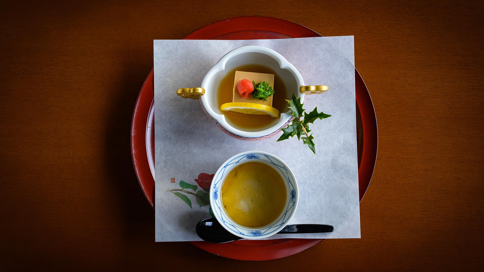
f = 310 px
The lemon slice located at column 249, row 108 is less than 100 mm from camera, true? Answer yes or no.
no
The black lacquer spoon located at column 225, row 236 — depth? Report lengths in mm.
331 mm
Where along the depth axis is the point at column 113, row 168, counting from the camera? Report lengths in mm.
392 mm
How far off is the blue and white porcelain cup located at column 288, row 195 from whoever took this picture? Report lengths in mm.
314 mm
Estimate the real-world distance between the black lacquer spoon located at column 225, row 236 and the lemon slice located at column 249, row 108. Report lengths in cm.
13.9 cm
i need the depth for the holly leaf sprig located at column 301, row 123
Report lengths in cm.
29.0 cm
